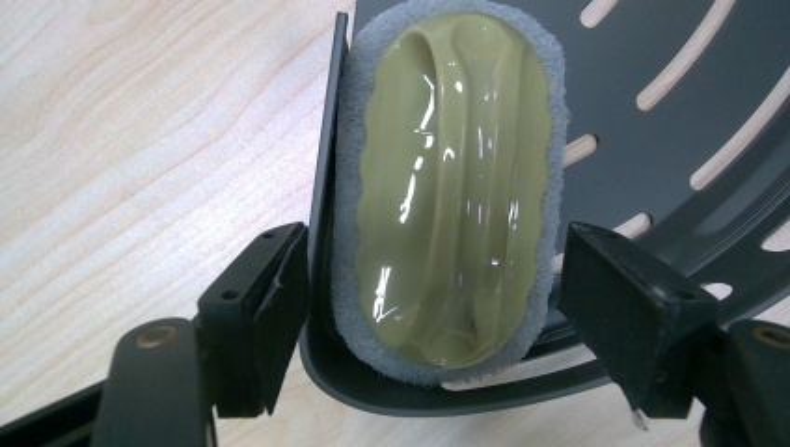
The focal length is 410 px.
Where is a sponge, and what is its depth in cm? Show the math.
Position in the image: (410, 365)
Endpoints: (335, 186), (557, 198)
Apparent span = sqrt((557 - 335)^2 + (198 - 186)^2) = 222 px
Physical span ≈ 7.6 cm
Distance from the camera = focal length * physical span / apparent span = 410 * 7.6 / 222 = 14.0 cm
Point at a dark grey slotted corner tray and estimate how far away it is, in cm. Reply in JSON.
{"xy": [714, 222], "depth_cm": 16.8}
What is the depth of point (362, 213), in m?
0.135
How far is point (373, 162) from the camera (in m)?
0.132
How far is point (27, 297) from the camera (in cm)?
16.4
